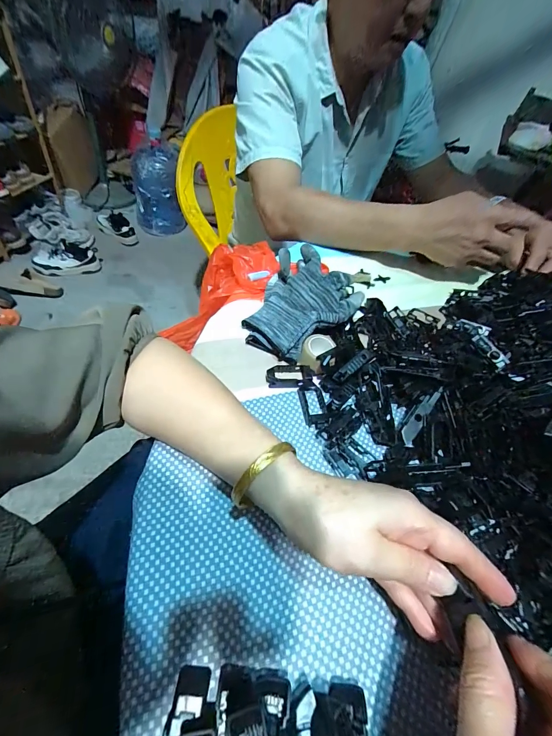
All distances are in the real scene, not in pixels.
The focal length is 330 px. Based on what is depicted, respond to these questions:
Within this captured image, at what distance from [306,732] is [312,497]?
120 mm

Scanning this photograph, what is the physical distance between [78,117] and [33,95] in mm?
218

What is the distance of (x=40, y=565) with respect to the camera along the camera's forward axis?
0.201 m

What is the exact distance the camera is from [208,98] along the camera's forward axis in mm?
2065

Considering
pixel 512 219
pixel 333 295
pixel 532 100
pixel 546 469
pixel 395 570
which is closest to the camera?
pixel 395 570

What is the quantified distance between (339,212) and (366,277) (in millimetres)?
108

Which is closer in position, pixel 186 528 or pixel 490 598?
pixel 490 598

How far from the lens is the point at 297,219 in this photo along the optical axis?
538mm

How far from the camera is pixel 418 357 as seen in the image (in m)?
0.322

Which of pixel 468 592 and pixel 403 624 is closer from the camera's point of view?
pixel 468 592

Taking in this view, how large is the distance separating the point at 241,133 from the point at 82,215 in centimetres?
188.7

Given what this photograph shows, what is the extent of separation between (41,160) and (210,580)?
2469 mm

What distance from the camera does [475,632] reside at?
162 mm

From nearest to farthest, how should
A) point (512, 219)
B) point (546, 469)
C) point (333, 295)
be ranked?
1. point (546, 469)
2. point (333, 295)
3. point (512, 219)

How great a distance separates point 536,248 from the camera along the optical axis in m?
0.509

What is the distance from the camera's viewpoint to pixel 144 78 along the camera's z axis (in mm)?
2022

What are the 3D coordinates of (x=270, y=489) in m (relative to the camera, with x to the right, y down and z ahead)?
(-0.003, 0.073, 0.195)

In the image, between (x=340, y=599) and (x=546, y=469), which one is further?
(x=546, y=469)

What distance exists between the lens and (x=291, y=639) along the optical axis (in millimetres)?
211

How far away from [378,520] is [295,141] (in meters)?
0.631

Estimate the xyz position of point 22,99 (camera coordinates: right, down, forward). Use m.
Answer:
(-1.210, -1.281, 1.555)

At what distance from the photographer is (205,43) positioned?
1838 millimetres

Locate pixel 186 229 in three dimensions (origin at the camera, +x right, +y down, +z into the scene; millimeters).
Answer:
(-541, -830, 1963)
